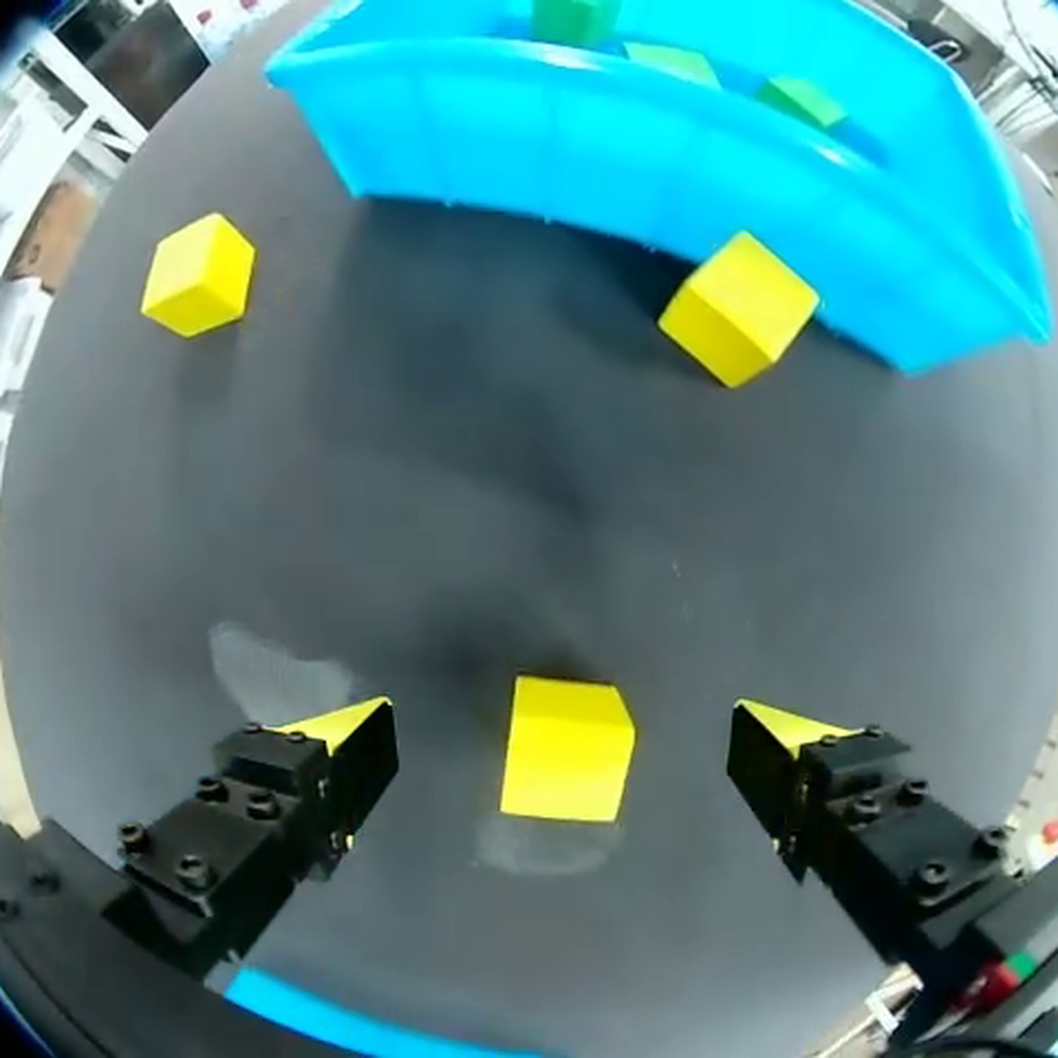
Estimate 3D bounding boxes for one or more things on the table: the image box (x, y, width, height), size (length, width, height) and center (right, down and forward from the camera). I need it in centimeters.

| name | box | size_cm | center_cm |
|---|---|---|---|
| yellow cube | [659, 231, 159, 157] | [3.4, 3.1, 3.2] | [5.8, -6.2, 11.5] |
| yellow cube | [500, 677, 135, 145] | [3.3, 3.0, 3.1] | [0.9, 5.8, 11.8] |

